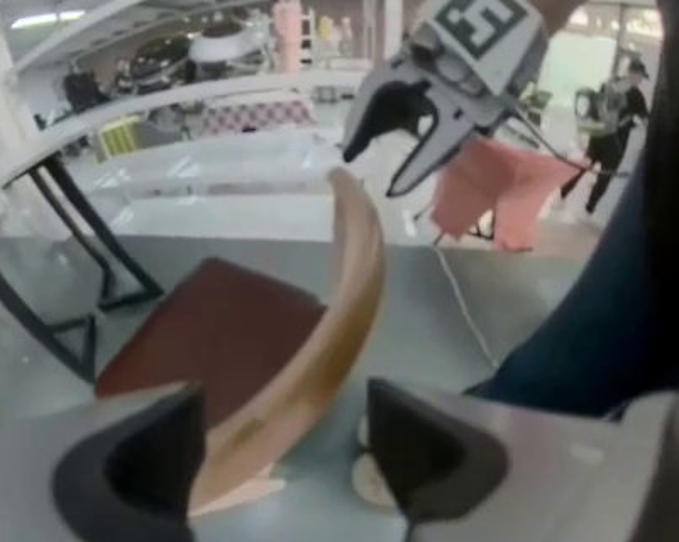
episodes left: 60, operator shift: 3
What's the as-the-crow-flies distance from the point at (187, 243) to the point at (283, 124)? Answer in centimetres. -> 119.7 cm
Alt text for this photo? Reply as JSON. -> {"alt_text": "Wrist-camera view of a curved wooden piece and a dark red flat object on a grey surface, with a second gripper above"}
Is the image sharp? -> No, the image is rather soft and blurry.
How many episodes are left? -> There are 60 episodes left.
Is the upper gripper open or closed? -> The upper gripper's jaws are open.
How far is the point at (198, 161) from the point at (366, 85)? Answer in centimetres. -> 124.0 cm
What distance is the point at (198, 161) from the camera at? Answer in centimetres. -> 112.0 cm
